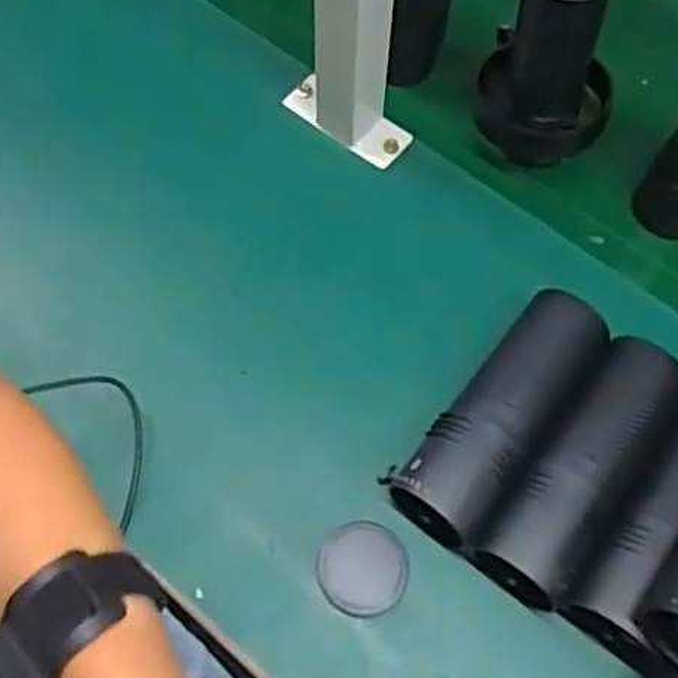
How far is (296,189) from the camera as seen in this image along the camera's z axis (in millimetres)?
680

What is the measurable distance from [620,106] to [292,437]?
1.290ft

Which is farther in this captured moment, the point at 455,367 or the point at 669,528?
the point at 455,367

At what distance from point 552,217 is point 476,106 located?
0.100m

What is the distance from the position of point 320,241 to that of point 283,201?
47mm

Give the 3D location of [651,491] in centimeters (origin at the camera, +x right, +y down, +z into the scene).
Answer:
(17.5, 8.4, 50.0)

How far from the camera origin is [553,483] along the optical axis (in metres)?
0.504

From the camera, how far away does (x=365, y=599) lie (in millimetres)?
523

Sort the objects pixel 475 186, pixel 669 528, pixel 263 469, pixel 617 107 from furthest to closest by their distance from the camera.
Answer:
1. pixel 617 107
2. pixel 475 186
3. pixel 263 469
4. pixel 669 528

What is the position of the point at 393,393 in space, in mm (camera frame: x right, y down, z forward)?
(37, 36, 600)

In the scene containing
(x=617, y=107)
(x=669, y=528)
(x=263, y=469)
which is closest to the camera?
(x=669, y=528)

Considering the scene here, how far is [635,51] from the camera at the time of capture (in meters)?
0.705

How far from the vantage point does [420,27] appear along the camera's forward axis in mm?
643

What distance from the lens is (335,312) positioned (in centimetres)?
63.9

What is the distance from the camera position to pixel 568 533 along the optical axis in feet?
1.635

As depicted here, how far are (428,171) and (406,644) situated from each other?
0.331 m

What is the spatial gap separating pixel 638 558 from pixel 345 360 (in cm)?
23.3

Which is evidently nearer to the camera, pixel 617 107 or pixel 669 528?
pixel 669 528

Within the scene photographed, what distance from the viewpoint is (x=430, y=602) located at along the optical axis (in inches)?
20.67

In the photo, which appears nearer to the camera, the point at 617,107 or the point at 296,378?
the point at 296,378

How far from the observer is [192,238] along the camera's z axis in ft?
2.223

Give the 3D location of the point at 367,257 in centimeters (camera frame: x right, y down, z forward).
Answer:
(2.2, -6.1, 65.1)
